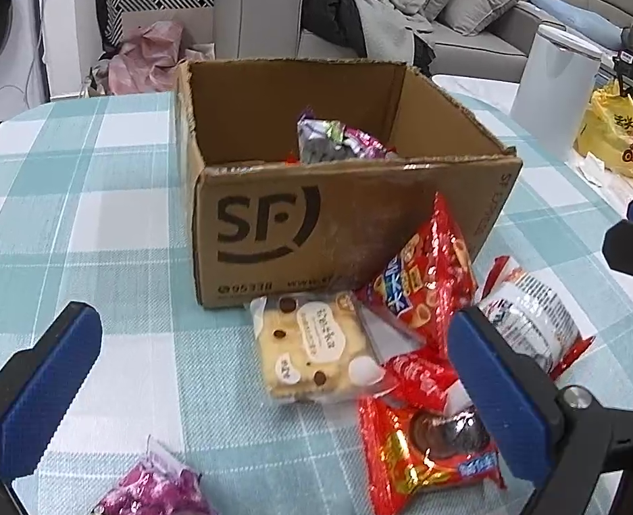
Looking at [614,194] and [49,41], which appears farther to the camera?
[49,41]

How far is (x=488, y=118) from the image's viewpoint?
0.559 m

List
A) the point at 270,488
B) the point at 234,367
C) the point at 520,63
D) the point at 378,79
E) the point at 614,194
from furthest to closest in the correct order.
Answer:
the point at 520,63 → the point at 614,194 → the point at 378,79 → the point at 234,367 → the point at 270,488

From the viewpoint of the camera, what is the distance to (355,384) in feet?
0.671

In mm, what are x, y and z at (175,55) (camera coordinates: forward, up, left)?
(1587, 871, 610)

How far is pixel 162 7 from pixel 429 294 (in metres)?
1.920

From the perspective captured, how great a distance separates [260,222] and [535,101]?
0.685 metres

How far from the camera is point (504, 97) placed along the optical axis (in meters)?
0.927

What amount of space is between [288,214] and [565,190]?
38.9cm

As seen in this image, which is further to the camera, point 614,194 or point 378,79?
point 614,194

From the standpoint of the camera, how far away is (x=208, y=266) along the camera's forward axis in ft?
0.744

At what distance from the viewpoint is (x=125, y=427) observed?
0.630 ft

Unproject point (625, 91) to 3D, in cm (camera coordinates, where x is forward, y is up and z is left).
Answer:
(72.9, 34.4, -75.2)

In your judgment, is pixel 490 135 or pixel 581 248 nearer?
pixel 490 135

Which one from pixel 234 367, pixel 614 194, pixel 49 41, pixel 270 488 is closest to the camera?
pixel 270 488

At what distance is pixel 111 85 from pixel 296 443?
1.459 meters

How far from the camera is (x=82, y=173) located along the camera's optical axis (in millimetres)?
338

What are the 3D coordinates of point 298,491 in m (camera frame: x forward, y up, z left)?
(0.186, -0.119, 0.006)

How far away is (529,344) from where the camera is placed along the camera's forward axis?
8.14 inches

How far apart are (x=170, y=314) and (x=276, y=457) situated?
4.40 inches

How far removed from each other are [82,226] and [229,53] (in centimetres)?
117.0

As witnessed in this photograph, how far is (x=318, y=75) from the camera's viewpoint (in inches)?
12.53

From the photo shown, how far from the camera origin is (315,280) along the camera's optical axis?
26.0 centimetres
